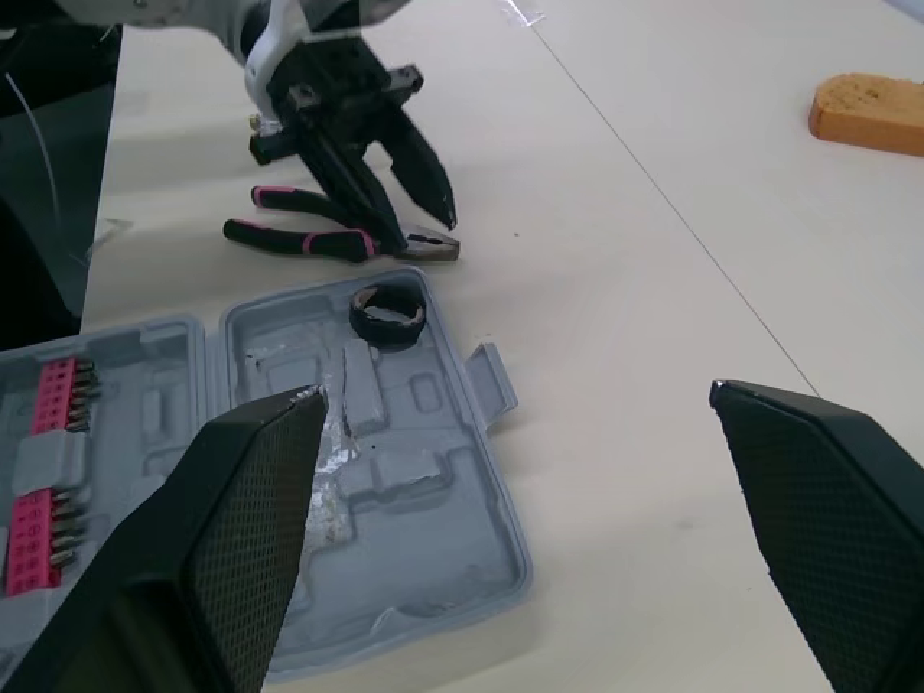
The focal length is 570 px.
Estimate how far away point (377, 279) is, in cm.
33.8
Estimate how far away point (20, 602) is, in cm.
22.6
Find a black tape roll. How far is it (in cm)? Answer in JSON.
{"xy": [399, 299], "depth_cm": 32.9}
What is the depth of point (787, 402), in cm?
8.0
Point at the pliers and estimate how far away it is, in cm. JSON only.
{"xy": [351, 244], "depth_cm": 35.5}
